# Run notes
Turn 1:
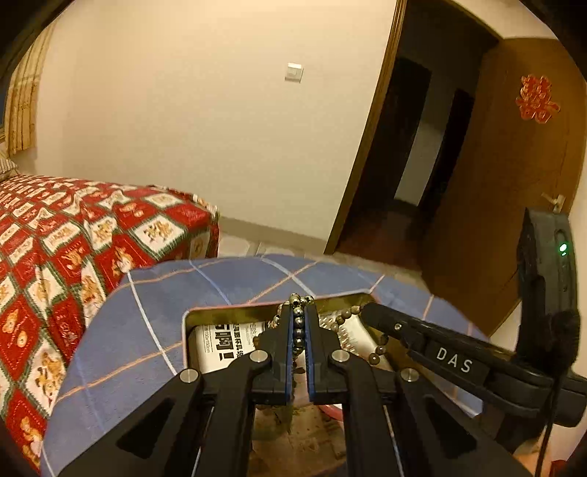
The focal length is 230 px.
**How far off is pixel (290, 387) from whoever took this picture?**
6.6 cm.

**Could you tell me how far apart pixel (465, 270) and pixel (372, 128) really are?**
99.9 cm.

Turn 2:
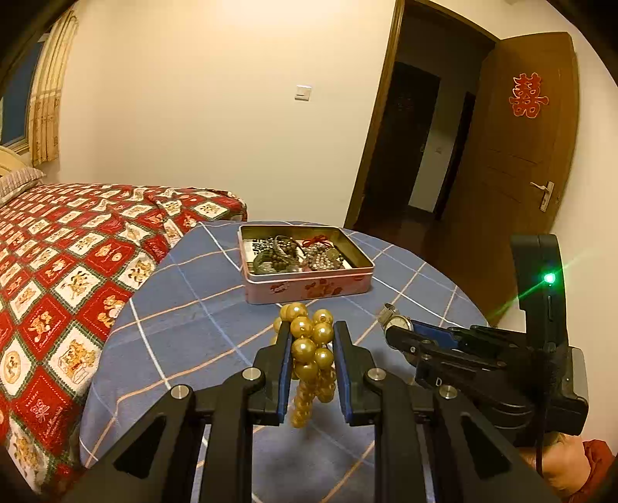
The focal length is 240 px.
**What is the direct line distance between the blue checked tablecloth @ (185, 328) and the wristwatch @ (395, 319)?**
23.3 cm.

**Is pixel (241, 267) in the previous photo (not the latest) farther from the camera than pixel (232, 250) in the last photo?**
Nope.

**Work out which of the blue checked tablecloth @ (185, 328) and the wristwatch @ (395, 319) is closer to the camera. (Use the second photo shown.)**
The wristwatch.

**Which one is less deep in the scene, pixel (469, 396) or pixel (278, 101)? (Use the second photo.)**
Pixel (469, 396).

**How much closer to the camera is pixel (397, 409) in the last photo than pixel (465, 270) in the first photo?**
103.1 cm.

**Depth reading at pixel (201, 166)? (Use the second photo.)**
141.4 cm.

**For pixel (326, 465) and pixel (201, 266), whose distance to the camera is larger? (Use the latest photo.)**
Pixel (201, 266).

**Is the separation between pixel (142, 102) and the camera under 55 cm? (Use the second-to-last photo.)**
Nope.

